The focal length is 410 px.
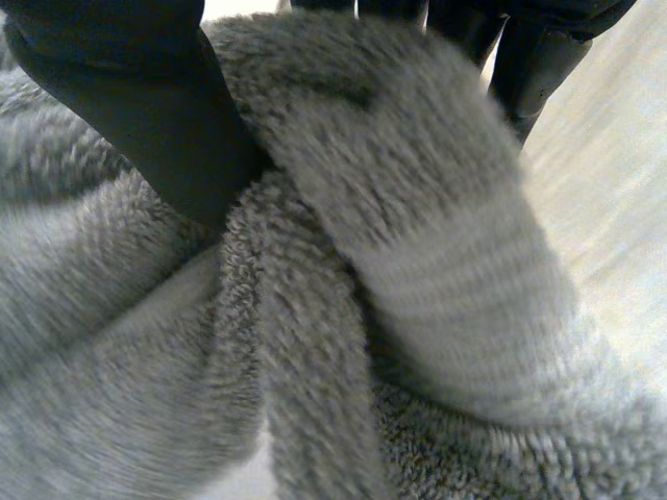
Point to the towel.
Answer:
(417,281)

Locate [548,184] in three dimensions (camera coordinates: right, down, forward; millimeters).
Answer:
(267, -75, 497)

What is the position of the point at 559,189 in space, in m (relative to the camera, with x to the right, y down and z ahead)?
(0.276, -0.069, 0.490)

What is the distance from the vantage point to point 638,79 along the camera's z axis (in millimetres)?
447

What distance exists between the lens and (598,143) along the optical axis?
467 mm

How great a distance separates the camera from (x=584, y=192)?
0.47 m

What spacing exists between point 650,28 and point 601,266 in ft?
0.86

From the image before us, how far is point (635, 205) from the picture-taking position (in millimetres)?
444

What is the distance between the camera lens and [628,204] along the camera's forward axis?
0.45 meters

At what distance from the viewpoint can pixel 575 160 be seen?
1.576 feet

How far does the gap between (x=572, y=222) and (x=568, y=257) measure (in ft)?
0.14

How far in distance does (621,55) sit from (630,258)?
22.9 cm

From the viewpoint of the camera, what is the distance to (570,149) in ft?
1.59

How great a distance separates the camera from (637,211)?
443mm
